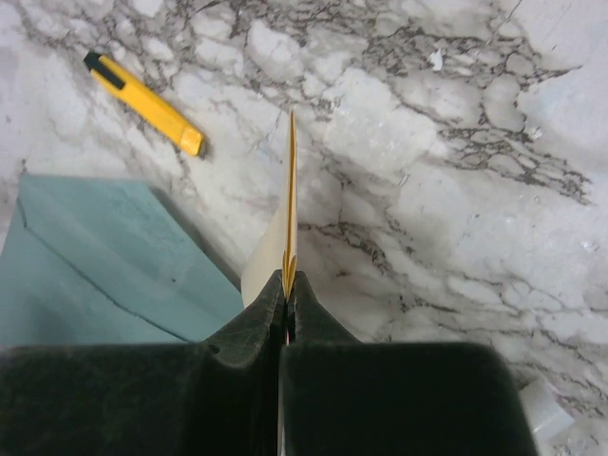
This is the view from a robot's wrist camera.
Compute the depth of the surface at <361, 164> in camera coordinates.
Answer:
Roughly 188 mm from the viewpoint.
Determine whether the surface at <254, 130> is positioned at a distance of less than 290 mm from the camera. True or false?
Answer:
true
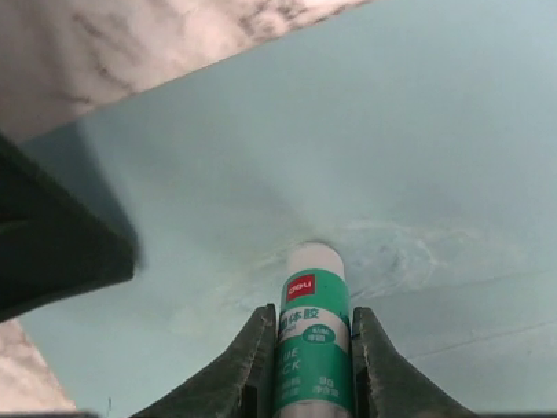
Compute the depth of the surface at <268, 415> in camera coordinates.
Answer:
Roughly 111 mm from the viewpoint.
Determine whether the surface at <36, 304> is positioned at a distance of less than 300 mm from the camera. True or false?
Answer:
true
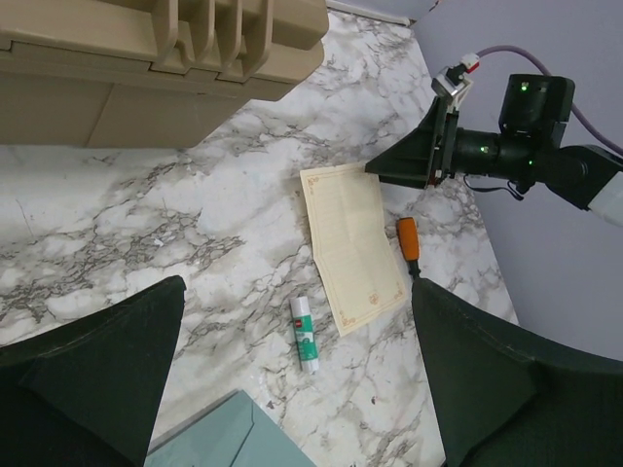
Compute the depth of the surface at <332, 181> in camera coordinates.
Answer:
Roughly 500 mm from the viewpoint.
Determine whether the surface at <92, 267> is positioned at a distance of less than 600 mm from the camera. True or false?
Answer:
true
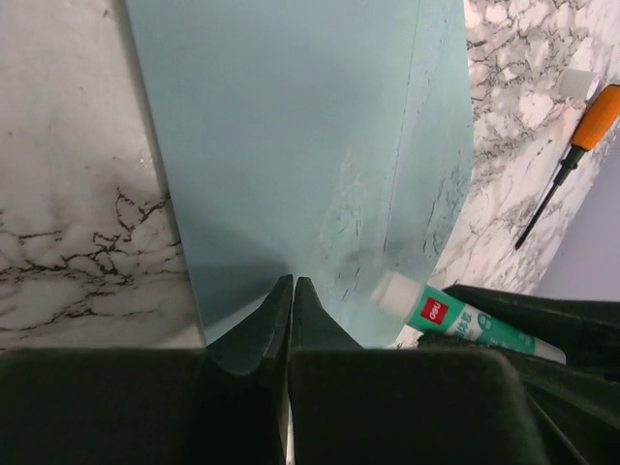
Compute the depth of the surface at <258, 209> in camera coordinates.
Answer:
Roughly 134 mm from the viewpoint.
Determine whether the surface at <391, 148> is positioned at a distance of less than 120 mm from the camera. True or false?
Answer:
false
